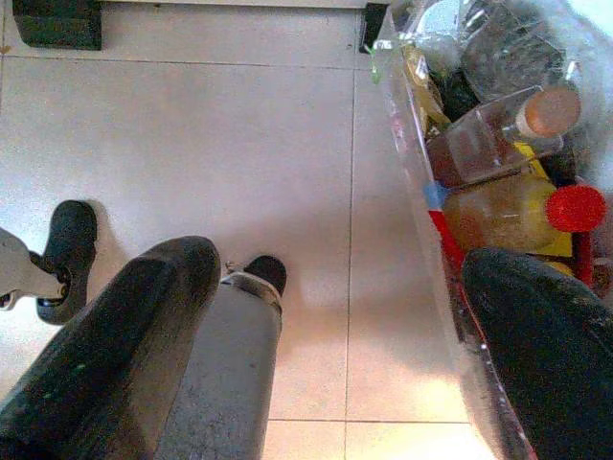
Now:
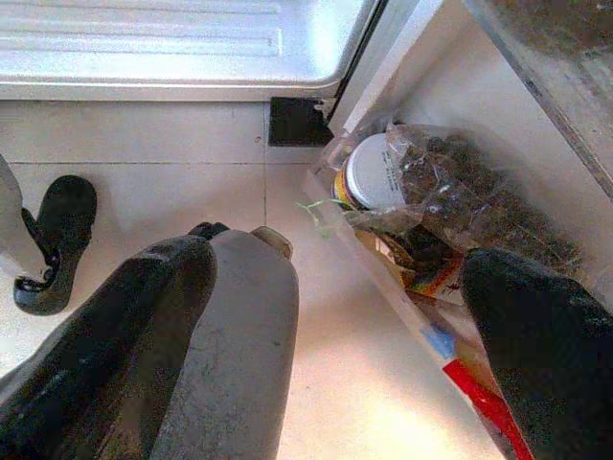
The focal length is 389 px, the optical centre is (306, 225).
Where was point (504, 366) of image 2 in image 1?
on the gripper
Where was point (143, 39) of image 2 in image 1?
out of view
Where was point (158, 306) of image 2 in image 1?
on the gripper
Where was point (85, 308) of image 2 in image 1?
on the gripper
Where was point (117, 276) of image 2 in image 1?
on the gripper
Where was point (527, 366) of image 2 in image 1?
on the gripper
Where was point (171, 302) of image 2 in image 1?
on the gripper
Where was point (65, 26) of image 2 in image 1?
out of view
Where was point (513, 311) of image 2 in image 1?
on the gripper
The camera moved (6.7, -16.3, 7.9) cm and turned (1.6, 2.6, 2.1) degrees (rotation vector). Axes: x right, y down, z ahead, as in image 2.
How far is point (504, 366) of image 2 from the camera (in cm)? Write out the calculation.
Same point in image 1: it moves with the camera, so can't triangulate
Estimated depth ≈ 8.4 cm
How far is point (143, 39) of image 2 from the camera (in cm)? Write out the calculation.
Same point in image 1: out of view, so can't triangulate
Estimated depth ≈ 45.4 cm
